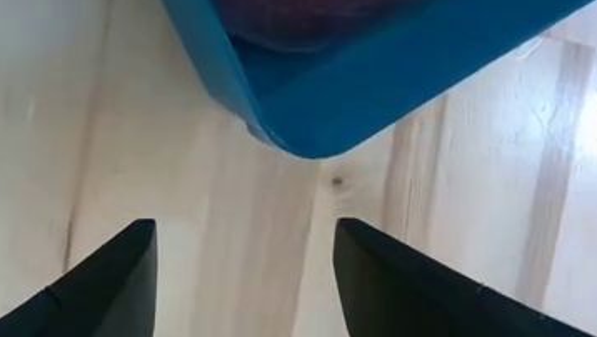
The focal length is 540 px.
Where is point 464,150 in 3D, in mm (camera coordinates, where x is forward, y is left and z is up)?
(252, -71, 8)

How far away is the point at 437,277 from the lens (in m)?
0.084

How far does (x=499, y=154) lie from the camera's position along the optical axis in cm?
26.1

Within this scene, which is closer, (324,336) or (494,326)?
(494,326)

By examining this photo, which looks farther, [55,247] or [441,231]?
[441,231]

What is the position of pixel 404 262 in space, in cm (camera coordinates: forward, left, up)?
(8.8, -1.6, -1.5)

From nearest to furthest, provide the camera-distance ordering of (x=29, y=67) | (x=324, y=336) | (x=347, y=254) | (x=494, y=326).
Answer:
(x=494, y=326) → (x=347, y=254) → (x=29, y=67) → (x=324, y=336)

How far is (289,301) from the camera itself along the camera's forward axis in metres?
0.226

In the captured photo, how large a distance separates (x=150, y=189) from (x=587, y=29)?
0.212 m

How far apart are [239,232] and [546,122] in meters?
0.153

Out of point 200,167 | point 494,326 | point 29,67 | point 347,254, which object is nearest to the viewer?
point 494,326

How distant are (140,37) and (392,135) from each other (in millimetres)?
111

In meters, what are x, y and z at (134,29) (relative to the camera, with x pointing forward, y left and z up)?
(0.184, 0.057, 0.049)

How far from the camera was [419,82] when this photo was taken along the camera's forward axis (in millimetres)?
175

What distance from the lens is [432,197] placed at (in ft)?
0.816

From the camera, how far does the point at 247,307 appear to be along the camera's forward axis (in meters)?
0.219

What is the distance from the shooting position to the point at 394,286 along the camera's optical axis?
3.35 inches

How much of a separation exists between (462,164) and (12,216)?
0.186 meters

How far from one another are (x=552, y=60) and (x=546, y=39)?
1.1 cm

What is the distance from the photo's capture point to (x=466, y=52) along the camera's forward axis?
0.183m

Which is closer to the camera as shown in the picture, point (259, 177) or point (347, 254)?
point (347, 254)

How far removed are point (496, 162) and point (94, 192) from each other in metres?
0.176

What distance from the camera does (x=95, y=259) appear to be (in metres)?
0.081
